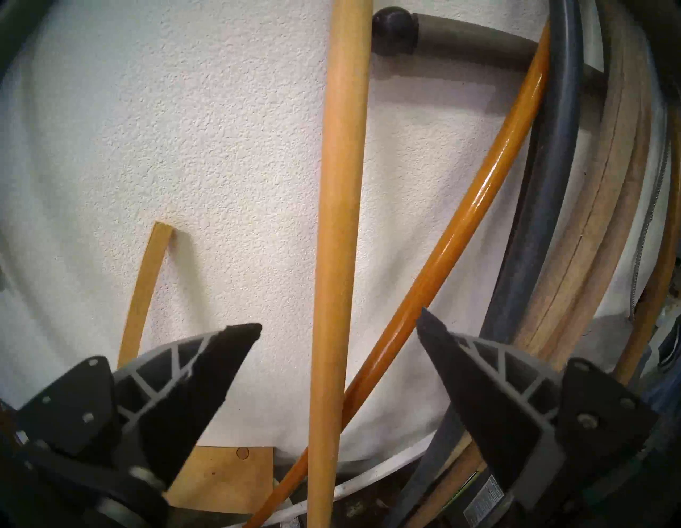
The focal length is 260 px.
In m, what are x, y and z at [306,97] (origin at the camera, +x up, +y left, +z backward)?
(0.150, 0.028, -0.229)

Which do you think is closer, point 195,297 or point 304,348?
point 195,297

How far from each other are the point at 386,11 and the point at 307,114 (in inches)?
4.29

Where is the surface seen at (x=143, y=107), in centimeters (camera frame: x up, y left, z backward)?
(14.4, 18.3, -21.0)

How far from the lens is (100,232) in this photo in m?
0.260

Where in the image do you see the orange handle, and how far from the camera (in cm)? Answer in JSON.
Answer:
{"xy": [453, 235], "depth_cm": 21.1}

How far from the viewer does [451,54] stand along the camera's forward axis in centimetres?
19.2

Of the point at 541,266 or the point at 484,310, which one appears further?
the point at 484,310

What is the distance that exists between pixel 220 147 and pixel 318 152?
3.76 inches

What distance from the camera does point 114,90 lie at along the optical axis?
0.196 m

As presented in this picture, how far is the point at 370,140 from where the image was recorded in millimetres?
255

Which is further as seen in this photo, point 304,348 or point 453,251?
point 304,348

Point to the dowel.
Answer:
(337,258)

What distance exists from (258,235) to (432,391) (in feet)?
1.438

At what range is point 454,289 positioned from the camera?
0.364m

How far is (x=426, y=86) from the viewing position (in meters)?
0.235

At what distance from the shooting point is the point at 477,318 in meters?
0.400

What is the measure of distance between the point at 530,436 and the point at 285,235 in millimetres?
272

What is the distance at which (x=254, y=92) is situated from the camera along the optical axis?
22.1 centimetres
